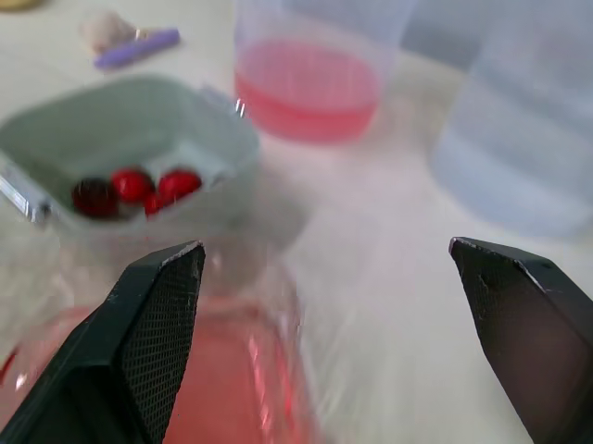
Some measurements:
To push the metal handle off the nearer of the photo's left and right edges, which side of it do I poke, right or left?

Right.

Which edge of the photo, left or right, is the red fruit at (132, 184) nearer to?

Left.

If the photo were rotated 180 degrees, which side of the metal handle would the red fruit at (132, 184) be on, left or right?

Left.

